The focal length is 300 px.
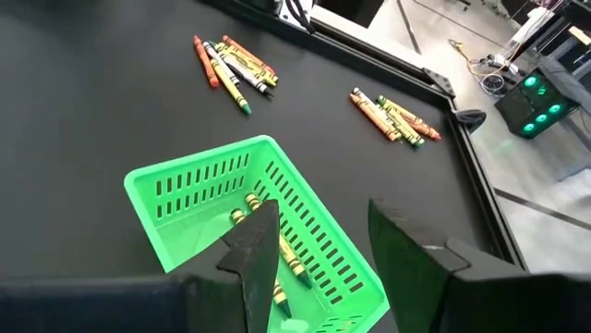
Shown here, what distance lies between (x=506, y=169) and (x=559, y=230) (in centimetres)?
52.6

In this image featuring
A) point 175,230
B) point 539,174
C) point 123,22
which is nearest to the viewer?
point 175,230

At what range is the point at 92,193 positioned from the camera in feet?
0.72

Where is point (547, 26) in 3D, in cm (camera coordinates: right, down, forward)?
(265.8, -144.3, 313.2)

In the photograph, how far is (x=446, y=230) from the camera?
0.34 metres

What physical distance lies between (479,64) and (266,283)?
413.9cm

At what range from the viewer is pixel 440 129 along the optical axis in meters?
0.49

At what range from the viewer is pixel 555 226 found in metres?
2.10

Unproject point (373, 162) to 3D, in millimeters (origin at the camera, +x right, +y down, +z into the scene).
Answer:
(97, -2, 371)

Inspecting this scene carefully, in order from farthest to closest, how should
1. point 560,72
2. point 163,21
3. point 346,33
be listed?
point 560,72
point 346,33
point 163,21

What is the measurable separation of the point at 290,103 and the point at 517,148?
3003 millimetres

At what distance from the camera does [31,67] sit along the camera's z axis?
10.54 inches

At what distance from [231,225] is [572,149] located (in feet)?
12.42

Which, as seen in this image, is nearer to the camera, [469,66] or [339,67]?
[339,67]

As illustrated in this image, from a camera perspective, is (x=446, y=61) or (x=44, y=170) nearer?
(x=44, y=170)

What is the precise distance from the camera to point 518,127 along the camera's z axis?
2.77 m

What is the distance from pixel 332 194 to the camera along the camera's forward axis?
31.3 centimetres

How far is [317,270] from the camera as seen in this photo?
0.763 ft

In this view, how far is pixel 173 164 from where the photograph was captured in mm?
193

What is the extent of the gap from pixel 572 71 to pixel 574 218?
1513mm

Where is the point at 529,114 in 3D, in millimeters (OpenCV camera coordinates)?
(2129, -448, 2693)

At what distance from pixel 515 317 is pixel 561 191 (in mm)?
3249
